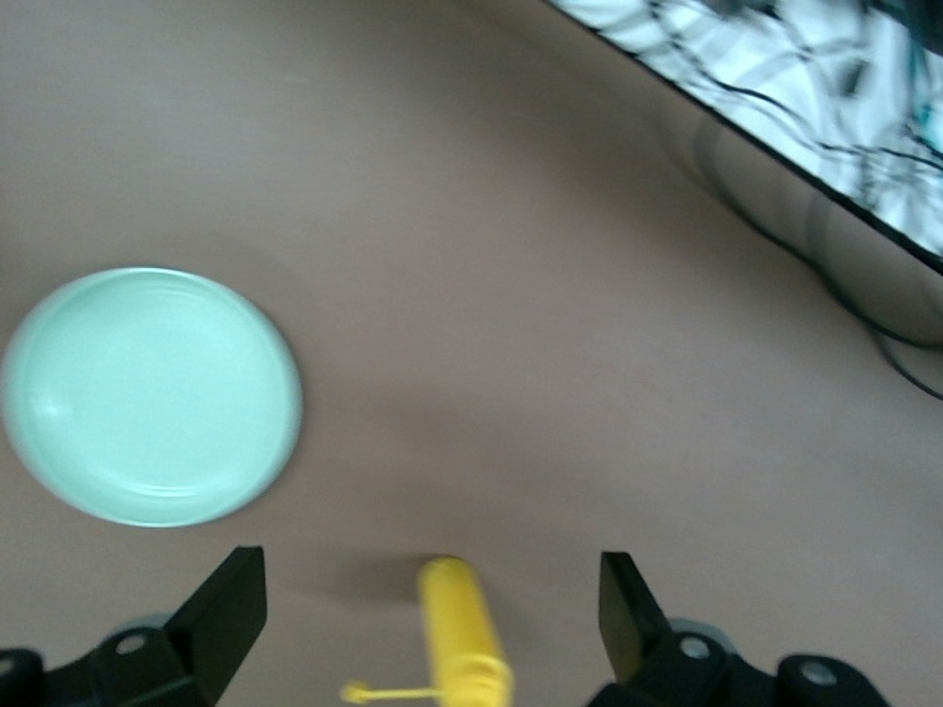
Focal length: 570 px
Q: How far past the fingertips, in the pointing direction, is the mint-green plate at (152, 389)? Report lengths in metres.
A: 0.282 metres
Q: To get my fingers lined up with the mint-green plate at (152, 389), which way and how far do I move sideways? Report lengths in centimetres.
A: left 23.8 centimetres
